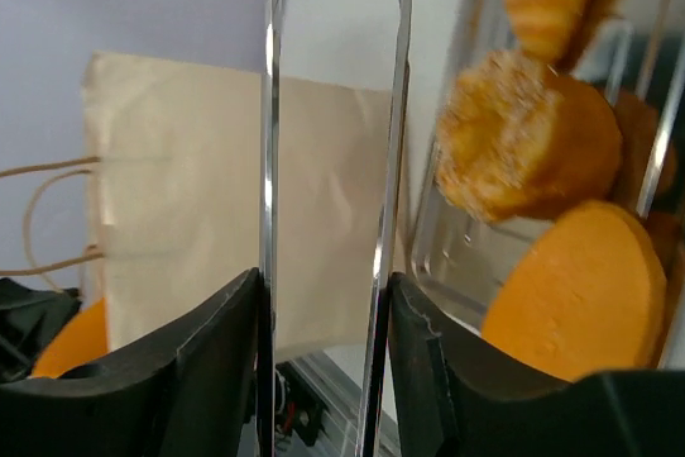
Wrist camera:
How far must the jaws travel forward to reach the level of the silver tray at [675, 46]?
roughly 213 mm
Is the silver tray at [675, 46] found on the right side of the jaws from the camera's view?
yes
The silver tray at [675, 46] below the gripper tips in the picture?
no
